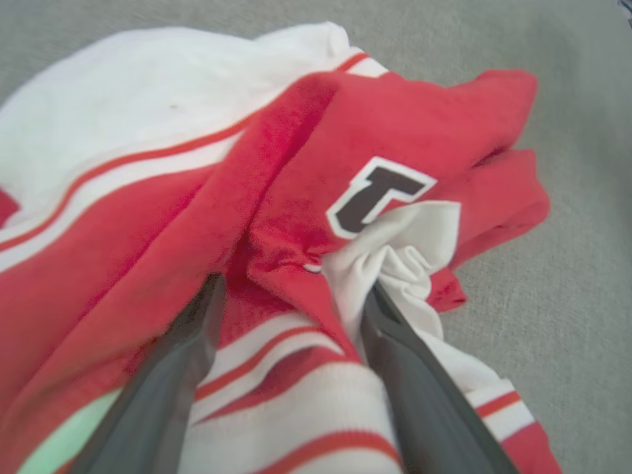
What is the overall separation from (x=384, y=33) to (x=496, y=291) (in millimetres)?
159

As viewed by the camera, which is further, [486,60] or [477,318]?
[486,60]

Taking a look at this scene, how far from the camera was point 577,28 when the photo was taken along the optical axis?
260 mm

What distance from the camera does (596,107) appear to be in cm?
23.0

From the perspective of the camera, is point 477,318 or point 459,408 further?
point 477,318

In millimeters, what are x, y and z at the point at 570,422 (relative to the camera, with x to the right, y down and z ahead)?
(111, 81, 147)

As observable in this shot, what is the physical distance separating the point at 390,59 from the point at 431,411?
0.185 metres

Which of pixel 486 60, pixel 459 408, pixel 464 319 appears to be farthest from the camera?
pixel 486 60

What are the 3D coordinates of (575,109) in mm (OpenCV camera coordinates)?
(173, -85, 220)

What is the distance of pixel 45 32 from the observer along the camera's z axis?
0.501 ft

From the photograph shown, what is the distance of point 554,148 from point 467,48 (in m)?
0.082

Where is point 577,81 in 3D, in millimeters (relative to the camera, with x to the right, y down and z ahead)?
(185, -110, 231)

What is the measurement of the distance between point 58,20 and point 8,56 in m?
0.033

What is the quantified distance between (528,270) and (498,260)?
0.058 ft

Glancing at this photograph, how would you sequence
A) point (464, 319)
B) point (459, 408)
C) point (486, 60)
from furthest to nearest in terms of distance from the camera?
point (486, 60)
point (464, 319)
point (459, 408)

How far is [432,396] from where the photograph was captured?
67 mm

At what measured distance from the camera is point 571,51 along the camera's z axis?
244mm

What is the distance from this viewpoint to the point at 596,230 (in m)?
0.191

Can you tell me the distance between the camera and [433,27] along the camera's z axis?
209 mm

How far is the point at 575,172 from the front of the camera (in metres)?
0.200

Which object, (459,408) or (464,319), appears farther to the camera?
(464,319)

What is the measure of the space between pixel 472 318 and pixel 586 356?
6.8 centimetres

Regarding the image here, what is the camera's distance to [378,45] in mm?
190
